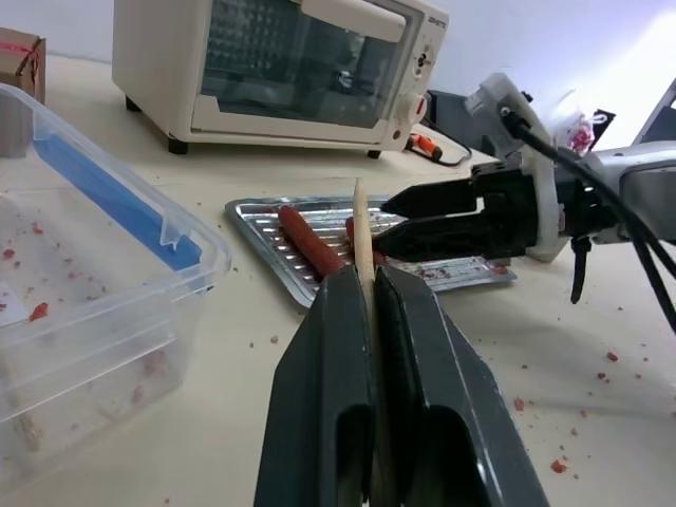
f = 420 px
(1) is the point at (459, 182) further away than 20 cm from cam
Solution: Yes.
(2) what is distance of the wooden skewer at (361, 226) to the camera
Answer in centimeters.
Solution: The depth is 12.3 cm.
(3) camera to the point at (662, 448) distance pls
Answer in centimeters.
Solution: That's 24.2 cm.
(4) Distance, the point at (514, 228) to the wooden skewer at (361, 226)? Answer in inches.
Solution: Estimated: 7.3 in.
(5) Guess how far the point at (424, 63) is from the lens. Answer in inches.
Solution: Around 20.9 in.
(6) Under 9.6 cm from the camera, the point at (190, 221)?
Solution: No.
